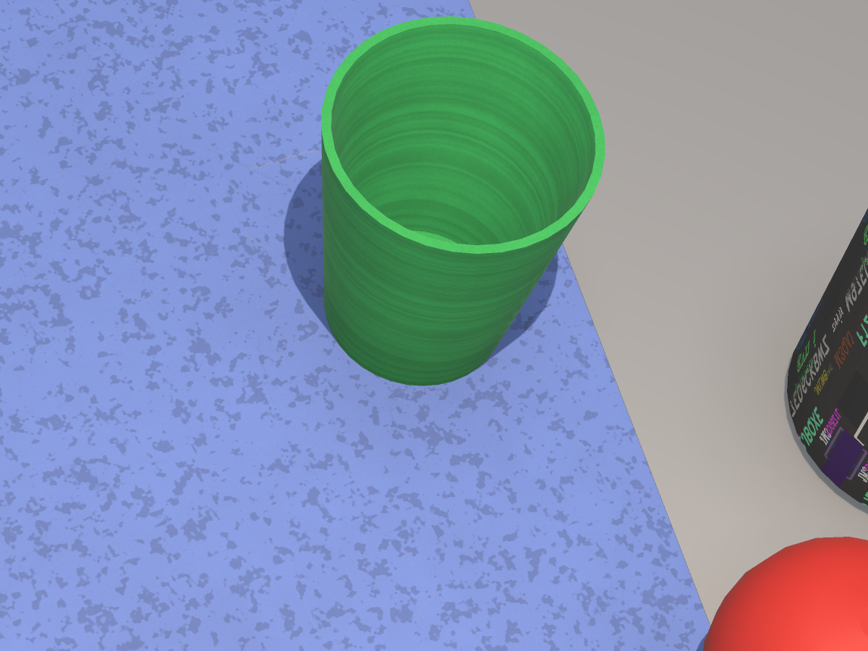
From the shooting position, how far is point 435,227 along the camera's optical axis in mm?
935

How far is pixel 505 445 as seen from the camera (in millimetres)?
904

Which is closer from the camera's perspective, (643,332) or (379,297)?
(379,297)

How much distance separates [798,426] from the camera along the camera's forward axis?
3.000 feet

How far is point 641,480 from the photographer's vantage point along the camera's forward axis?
90.5 cm

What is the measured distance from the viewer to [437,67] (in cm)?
87.6

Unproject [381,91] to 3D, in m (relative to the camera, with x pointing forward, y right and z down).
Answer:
(0.874, -0.016, -0.073)

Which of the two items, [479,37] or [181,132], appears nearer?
[479,37]

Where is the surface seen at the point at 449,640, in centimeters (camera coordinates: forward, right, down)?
(86.6, 0.5, 9.7)

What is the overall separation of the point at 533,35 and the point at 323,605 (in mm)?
238

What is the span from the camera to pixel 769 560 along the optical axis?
32.76 inches

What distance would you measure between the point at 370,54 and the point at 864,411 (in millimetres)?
189

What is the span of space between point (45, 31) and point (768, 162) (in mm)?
254

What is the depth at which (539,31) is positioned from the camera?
993 millimetres

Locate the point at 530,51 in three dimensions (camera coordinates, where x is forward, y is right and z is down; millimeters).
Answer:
(863, 30, -84)

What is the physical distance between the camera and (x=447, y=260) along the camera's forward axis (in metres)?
0.82

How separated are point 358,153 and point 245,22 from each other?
11.0 cm

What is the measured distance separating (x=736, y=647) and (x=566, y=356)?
0.15 meters

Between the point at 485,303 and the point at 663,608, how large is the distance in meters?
0.11

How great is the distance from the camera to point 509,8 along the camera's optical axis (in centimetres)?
99.6
